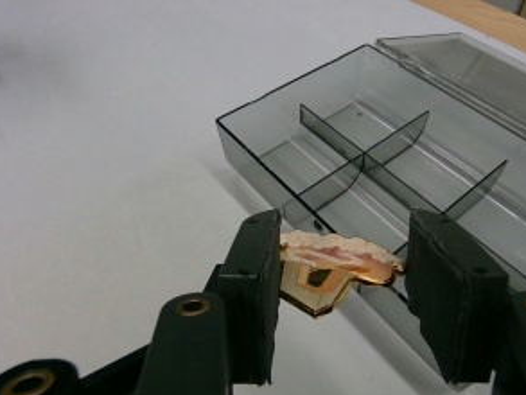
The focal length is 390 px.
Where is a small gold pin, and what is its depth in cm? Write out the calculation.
Location: (333, 261)
Edge pixels: (337, 304), (343, 238)
Span in pixels = sqrt((343 - 337)**2 + (304 - 238)**2) = 66 px
Actual span ~ 1.7 cm
Distance from the camera = focal length * actual span / span in pixels = 390 * 1.7 / 66 = 10.0 cm
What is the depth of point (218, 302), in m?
0.069
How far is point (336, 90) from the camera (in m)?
0.274
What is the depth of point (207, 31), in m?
0.365
